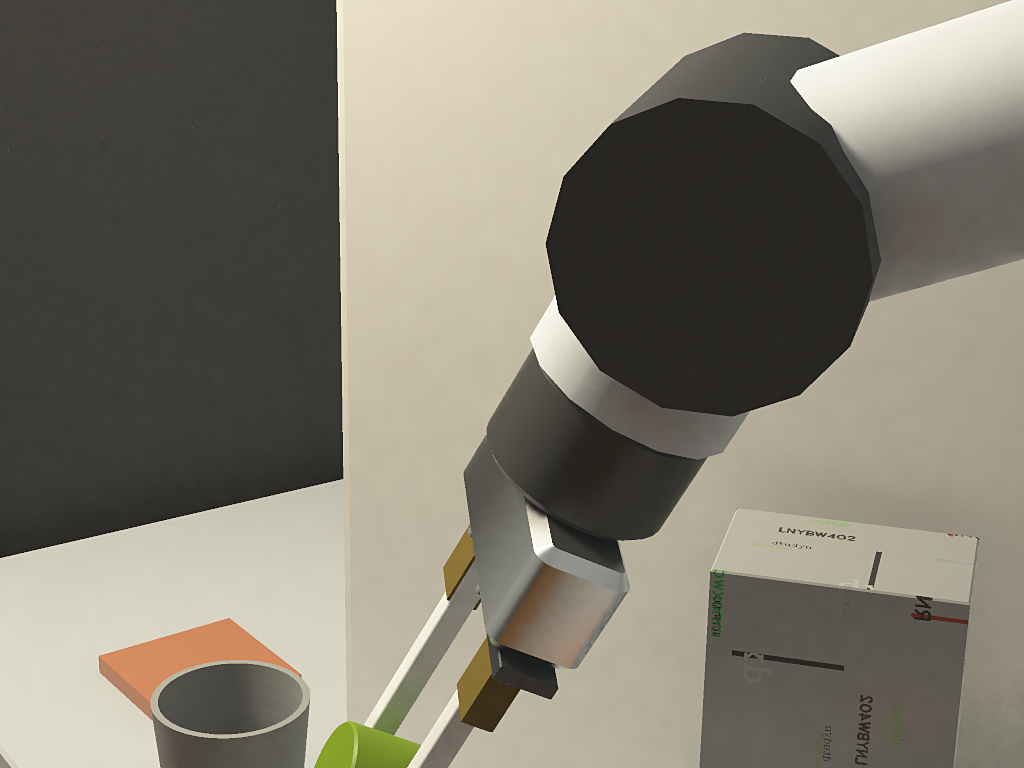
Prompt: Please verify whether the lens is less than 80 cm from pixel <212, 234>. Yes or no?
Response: No.

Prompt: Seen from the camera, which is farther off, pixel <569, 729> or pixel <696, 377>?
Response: pixel <569, 729>

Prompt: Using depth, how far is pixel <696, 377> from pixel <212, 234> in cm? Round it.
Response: 68

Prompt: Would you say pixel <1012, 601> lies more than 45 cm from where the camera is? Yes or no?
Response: Yes.

